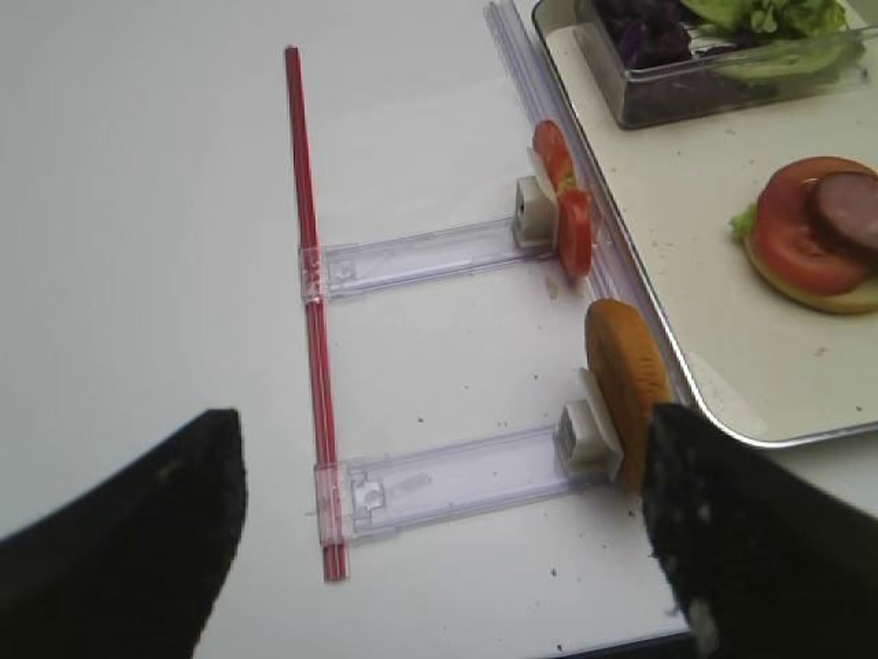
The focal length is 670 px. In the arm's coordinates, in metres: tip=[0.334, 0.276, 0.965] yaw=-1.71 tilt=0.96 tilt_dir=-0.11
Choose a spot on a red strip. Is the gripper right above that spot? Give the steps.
Red strip: at (321, 391)
Going straight down, the gripper lands at: (459, 625)
Gap right in the picture ≈ -0.073 m
Gap up in the picture ≈ 0.115 m
Picture right, in the arm's axes = (cos(yaw), sin(yaw)) = (cos(-1.71), sin(-1.71)) = (-0.139, -0.990)
Picture up, in the arm's axes = (-sin(yaw), cos(yaw)) = (0.990, -0.139)
Move = gap right · picture right + gap up · picture up = -0.073 · (-0.139, -0.990) + 0.115 · (0.990, -0.139) = (0.124, 0.056) m
Target = tip + move = (0.334, 0.276) + (0.124, 0.056) = (0.458, 0.332) m
Distance to move = √(0.124² + 0.056²) = 0.136 m
Lined up (within 0.02 m)? 0.136 ≥ 0.02, so no
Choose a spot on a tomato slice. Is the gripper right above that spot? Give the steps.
Tomato slice: at (574, 202)
Going straight down, the gripper lands at: (459, 625)
Gap right in the picture ≈ 0.065 m
Gap up in the picture ≈ 0.191 m
Picture right, in the arm's axes = (cos(yaw), sin(yaw)) = (cos(-1.71), sin(-1.71)) = (-0.139, -0.990)
Picture up, in the arm's axes = (-sin(yaw), cos(yaw)) = (0.990, -0.139)
Move = gap right · picture right + gap up · picture up = 0.065 · (-0.139, -0.990) + 0.191 · (0.990, -0.139) = (0.180, -0.091) m
Target = tip + move = (0.334, 0.276) + (0.180, -0.091) = (0.514, 0.185) m
Distance to move = √(0.180² + (-0.091)²) = 0.202 m
Lined up (within 0.02 m)? 0.202 ≥ 0.02, so no
